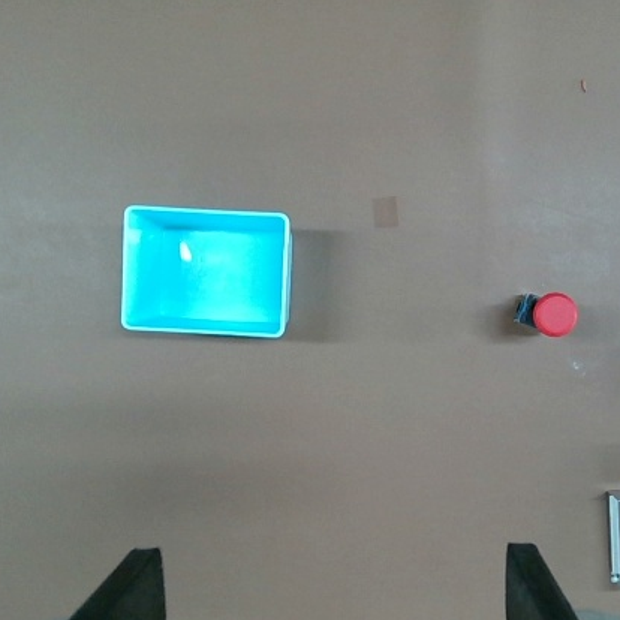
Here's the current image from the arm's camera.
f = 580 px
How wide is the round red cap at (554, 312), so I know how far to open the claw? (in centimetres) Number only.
3.9
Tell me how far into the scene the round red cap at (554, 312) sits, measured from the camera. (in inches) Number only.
19.8
